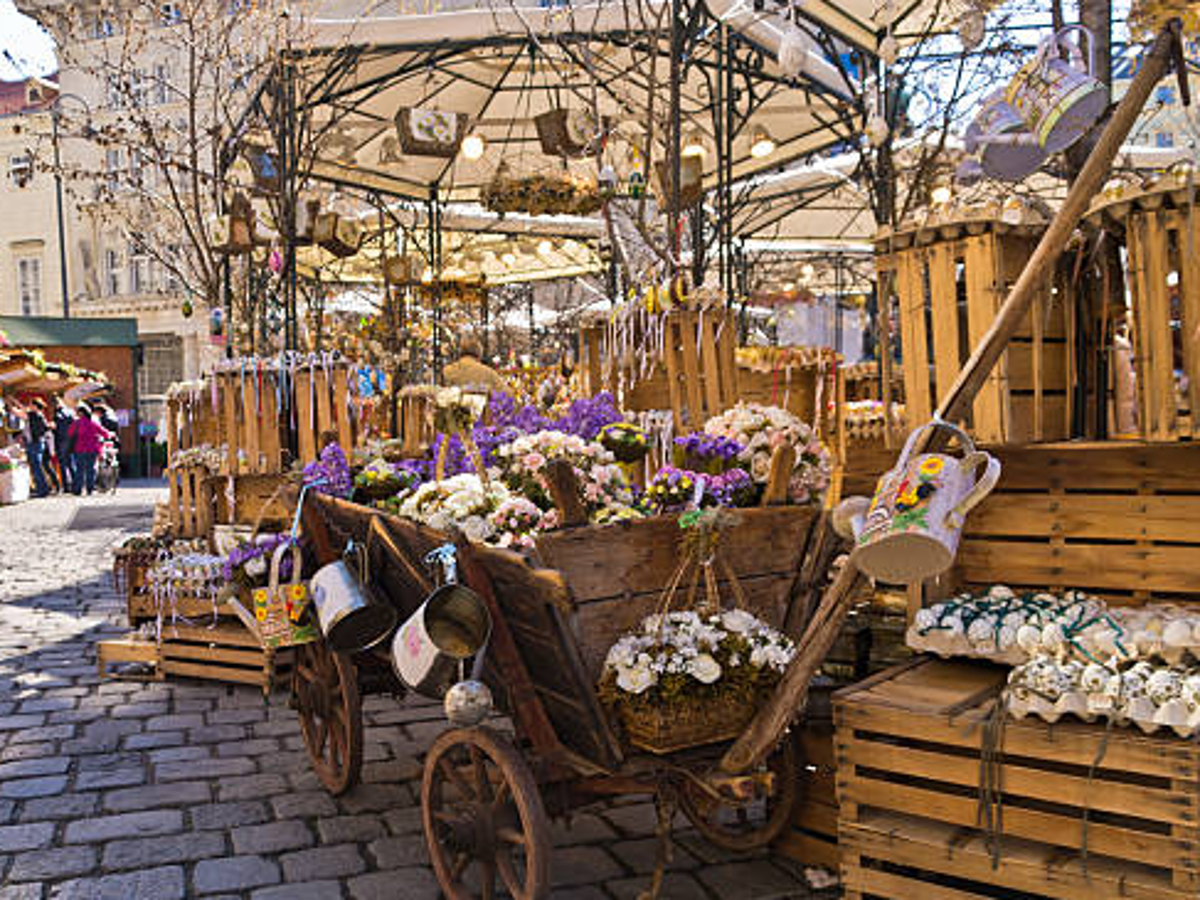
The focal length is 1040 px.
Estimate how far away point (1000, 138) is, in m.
3.623
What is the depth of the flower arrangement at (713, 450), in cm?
368.5
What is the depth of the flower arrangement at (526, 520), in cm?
319.7
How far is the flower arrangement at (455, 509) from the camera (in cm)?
337.2
